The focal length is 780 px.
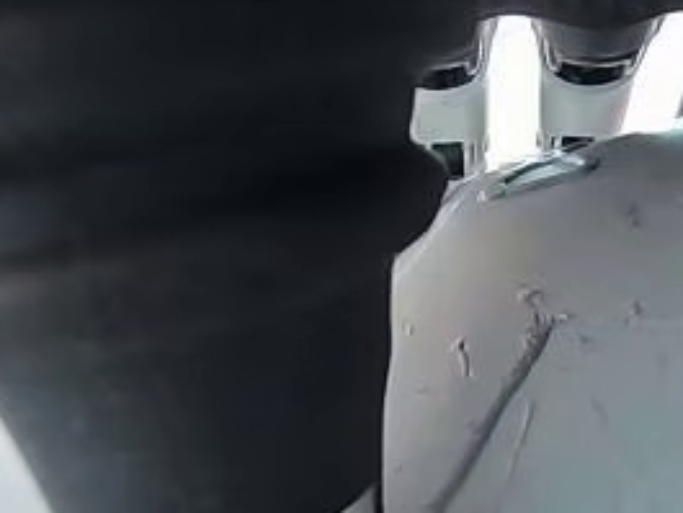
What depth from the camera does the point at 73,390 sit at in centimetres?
5.6

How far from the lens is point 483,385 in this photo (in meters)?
0.087

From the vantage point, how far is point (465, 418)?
0.282 ft

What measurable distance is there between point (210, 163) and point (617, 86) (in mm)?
105

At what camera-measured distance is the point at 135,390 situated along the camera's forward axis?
2.20 inches

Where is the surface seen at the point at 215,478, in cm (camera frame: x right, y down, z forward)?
(-1.0, 1.7, 5.8)

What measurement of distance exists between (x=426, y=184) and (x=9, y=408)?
0.114ft

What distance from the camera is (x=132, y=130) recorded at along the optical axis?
0.050m

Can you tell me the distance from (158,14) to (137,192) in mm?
10

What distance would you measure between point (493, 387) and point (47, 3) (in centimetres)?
5.8

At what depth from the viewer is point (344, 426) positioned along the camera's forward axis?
2.40 inches

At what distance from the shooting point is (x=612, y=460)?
0.080m

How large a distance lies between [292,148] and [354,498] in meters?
0.029

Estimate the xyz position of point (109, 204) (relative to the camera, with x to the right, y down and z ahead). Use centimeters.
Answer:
(-1.4, -0.3, 5.2)

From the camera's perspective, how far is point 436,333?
9.1 centimetres

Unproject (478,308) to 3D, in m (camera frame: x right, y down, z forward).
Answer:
(0.016, 0.006, 0.091)

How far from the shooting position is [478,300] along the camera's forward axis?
0.091 meters
